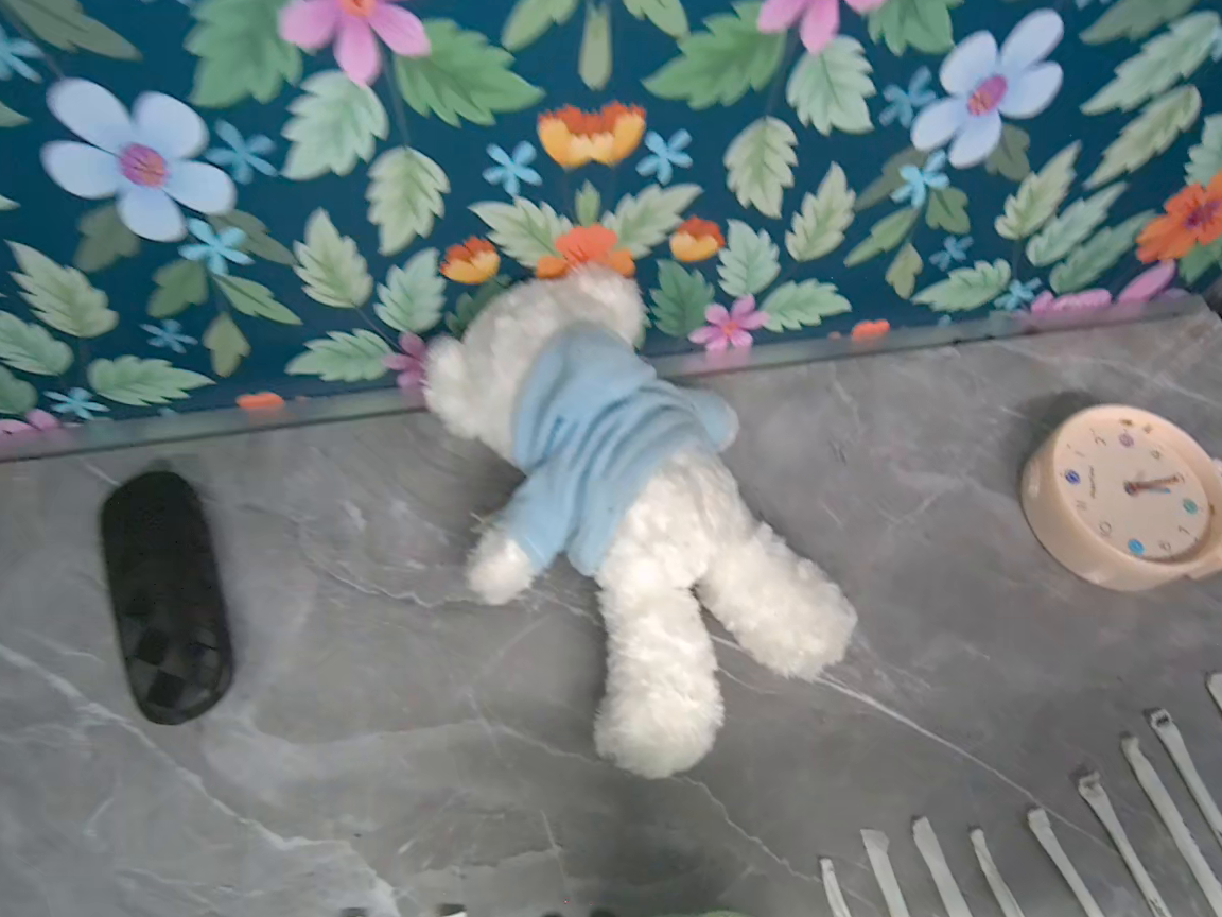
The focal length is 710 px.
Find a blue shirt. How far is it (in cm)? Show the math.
Position in the image: (605, 422)
Edge pixels: (502, 526), (656, 377)
Size in the image = sqrt((656 - 502)^2 + (526 - 377)^2) = 214 px
True size ≈ 12.4 cm
Depth = focal length * true size / size in the image = 710 * 12.4 / 214 = 41.1 cm
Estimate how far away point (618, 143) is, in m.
0.417
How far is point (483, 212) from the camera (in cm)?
43.9
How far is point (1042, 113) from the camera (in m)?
0.451
